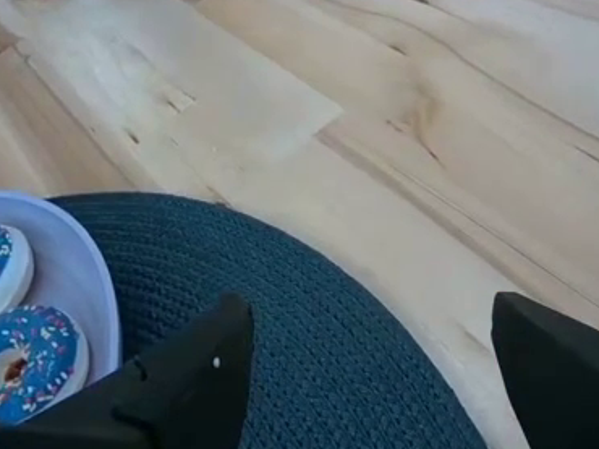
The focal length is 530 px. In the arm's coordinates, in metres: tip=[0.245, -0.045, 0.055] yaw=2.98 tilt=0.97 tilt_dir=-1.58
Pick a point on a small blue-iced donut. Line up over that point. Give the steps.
Small blue-iced donut: at (18, 370)
Spot straight below the gripper: (402, 399)
Error right in the image ≈ -0.130 m
Error up in the image ≈ 0.011 m
Image right, in the arm's axes = (cos(yaw), sin(yaw)) = (cos(2.98), sin(2.98)) = (-0.987, 0.161)
Image up, in the arm's axes = (-sin(yaw), cos(yaw)) = (-0.161, -0.987)
Move = error right × image right + error up × image up = -0.130 × (-0.987, 0.161) + 0.011 × (-0.161, -0.987) = (0.127, -0.032) m
New position = tip + move = (0.245, -0.045) + (0.127, -0.032) = (0.372, -0.077) m
Distance to move = √(0.127² + (-0.032)²) = 0.131 m
Lined up before the move (within 0.02 m)? 0.131 ≥ 0.02, so no
